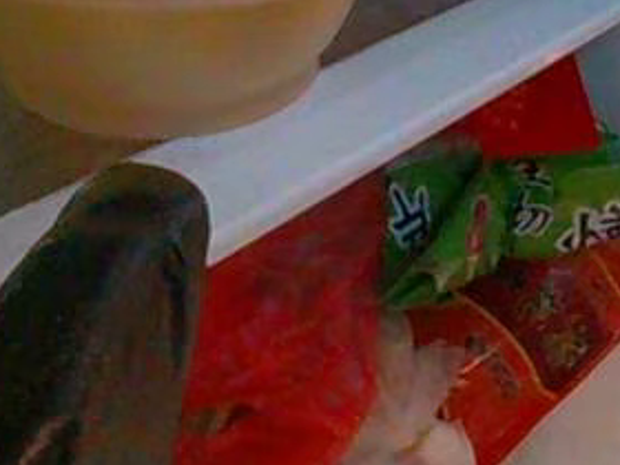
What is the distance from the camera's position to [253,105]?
0.742 ft

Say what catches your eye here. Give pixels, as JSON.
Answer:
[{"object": "glass shelf", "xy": [381, 78]}]

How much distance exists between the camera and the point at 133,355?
0.077 m

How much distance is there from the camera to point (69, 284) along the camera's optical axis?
76 mm

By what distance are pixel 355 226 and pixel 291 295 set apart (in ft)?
0.124

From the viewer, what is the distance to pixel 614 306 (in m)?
0.459

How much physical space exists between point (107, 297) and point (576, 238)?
35.7 cm

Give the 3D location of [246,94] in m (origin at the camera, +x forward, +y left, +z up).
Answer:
(0.219, 0.015, 0.034)

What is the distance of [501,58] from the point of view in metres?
0.269

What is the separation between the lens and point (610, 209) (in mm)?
394

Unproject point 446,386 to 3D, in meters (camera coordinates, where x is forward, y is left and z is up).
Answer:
(0.374, -0.056, -0.062)

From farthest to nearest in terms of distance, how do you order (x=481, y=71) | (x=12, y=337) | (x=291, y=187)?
1. (x=481, y=71)
2. (x=291, y=187)
3. (x=12, y=337)

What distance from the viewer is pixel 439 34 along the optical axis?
27.0cm

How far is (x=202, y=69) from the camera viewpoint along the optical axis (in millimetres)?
204

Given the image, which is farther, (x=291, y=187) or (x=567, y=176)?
(x=567, y=176)

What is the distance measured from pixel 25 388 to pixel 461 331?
36.1 cm

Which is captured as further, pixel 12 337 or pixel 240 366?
pixel 240 366

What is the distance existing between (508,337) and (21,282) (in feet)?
1.214
